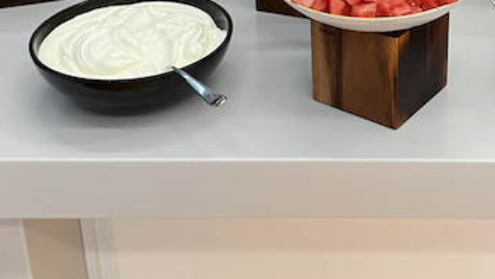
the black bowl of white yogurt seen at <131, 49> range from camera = 64.6 inches
